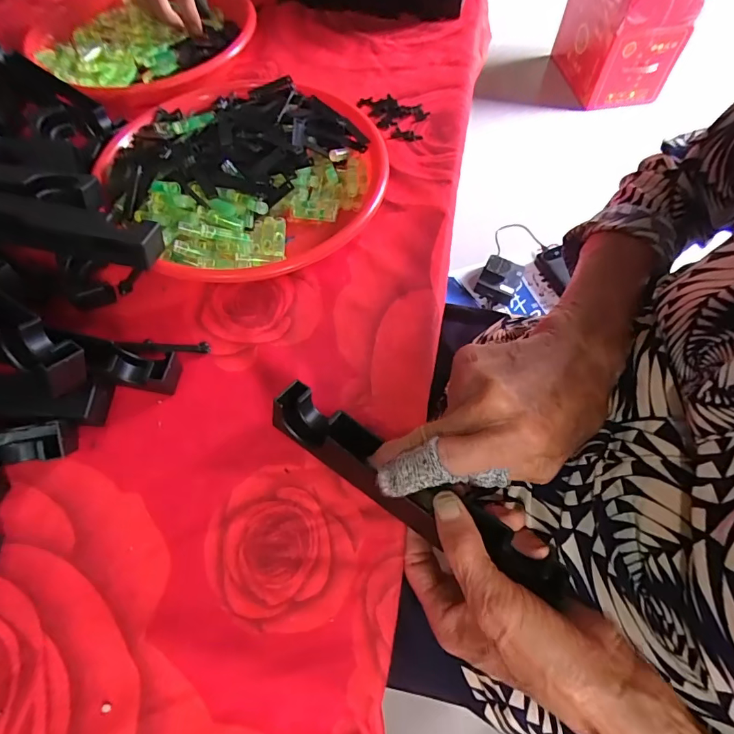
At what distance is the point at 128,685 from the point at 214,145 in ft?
1.27

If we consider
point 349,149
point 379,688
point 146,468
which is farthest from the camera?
point 349,149

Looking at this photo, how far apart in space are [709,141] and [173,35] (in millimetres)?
555

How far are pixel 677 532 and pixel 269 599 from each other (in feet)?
0.72

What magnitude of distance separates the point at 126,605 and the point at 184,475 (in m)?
0.08

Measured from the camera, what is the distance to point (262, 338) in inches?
13.37

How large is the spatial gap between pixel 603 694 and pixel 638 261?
25.6 cm

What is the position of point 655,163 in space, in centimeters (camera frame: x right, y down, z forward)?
(22.2, -15.7, 34.1)

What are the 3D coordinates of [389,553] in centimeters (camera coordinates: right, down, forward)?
(1.4, 11.3, 26.9)

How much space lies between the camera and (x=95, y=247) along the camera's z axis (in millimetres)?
313

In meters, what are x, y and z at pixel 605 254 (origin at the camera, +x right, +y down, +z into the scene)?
(0.167, -0.078, 0.310)

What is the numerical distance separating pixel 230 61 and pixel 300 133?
0.17 m

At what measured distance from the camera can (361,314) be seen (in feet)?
1.15

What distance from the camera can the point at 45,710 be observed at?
0.801 ft

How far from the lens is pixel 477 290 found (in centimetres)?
84.7

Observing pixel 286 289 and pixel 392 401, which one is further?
pixel 286 289

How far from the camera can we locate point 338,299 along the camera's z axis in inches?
14.05

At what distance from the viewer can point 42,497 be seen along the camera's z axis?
29.1 cm

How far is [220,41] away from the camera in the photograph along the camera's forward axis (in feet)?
1.66

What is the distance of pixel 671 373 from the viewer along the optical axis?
241 millimetres

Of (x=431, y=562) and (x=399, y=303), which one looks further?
(x=399, y=303)

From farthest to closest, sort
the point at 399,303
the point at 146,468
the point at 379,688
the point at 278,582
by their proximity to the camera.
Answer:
the point at 399,303 → the point at 146,468 → the point at 278,582 → the point at 379,688

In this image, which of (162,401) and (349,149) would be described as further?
(349,149)
